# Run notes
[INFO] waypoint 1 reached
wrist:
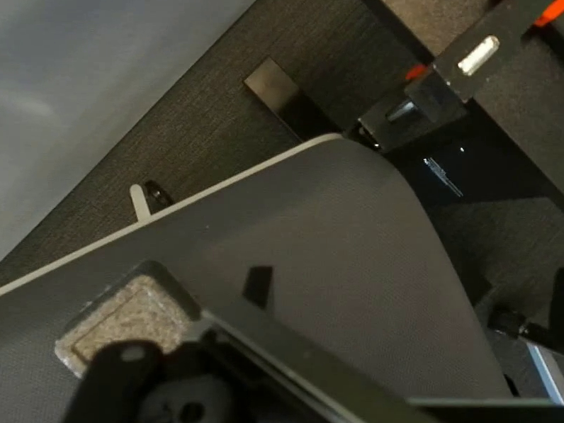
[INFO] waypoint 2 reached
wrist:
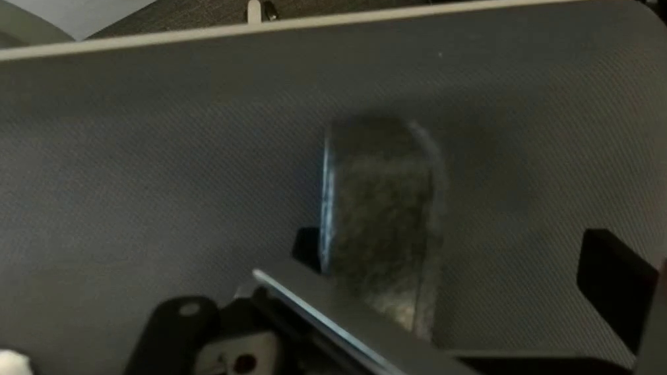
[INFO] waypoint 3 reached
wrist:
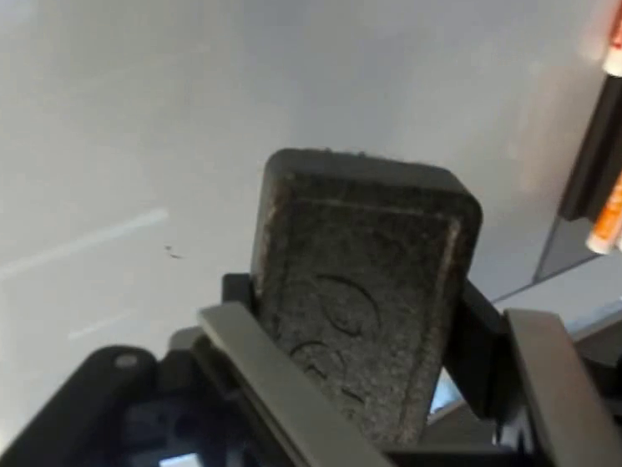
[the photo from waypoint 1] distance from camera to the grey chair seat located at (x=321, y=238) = 26.1 cm
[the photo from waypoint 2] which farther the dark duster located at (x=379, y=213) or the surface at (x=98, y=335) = the surface at (x=98, y=335)
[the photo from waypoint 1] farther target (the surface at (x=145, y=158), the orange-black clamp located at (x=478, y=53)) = the surface at (x=145, y=158)
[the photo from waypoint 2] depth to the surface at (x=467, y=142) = 16.6 cm
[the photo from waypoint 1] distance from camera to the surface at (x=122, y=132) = 96.3 cm
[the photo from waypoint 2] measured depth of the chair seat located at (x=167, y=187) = 16.4 cm
